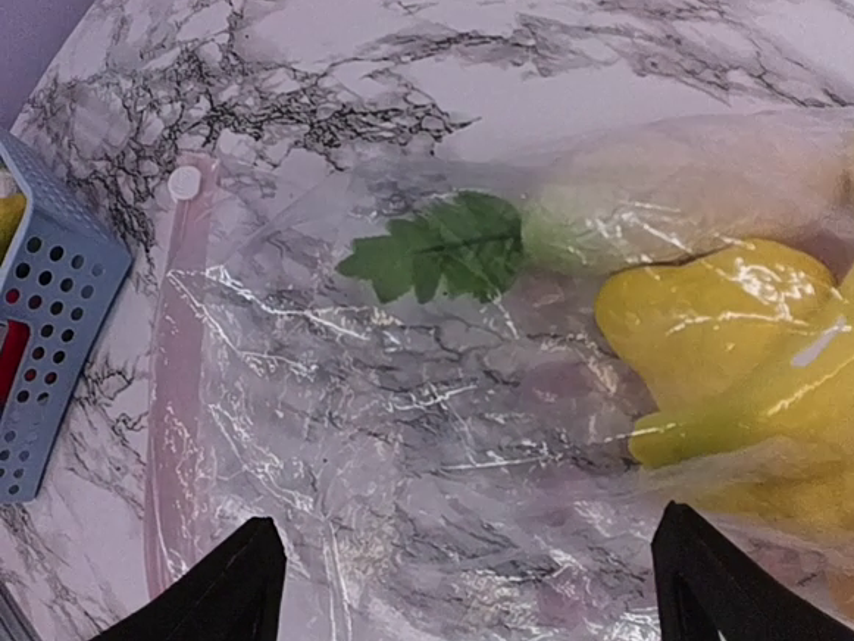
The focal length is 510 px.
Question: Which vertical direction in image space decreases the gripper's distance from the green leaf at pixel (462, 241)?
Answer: up

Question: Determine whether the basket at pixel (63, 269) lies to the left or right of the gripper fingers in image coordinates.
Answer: left

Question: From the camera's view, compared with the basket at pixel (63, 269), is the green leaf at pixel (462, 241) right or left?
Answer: right

